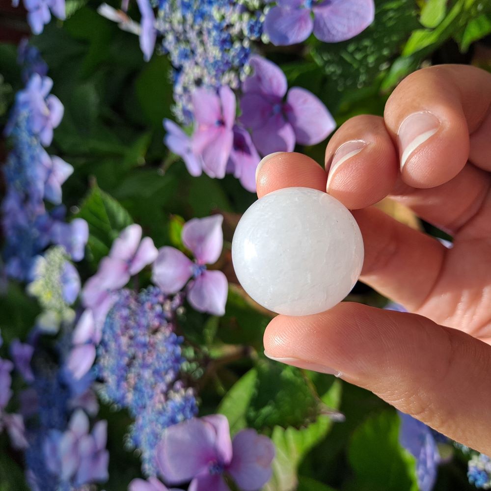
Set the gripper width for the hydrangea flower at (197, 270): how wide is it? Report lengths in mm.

I'd put it at 30mm.

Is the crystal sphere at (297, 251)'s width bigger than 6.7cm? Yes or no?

No.

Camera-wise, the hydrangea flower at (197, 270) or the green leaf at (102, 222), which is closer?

That's the hydrangea flower.

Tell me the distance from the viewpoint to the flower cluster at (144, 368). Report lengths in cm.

The camera is 25.4cm from the flower cluster at (144, 368).

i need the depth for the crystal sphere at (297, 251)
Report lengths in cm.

The camera is 18.0cm from the crystal sphere at (297, 251).

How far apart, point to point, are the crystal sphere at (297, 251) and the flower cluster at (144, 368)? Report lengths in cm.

~9.7cm

